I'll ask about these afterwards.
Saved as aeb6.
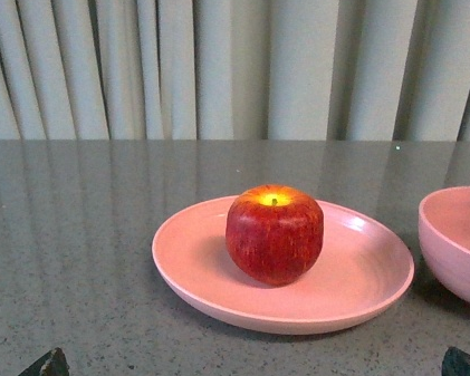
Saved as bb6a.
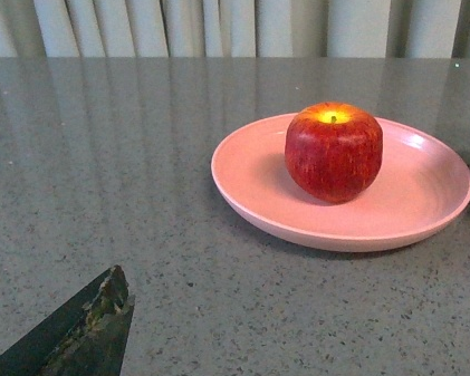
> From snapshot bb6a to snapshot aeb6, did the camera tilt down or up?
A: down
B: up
B: up
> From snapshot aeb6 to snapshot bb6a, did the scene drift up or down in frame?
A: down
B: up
B: up
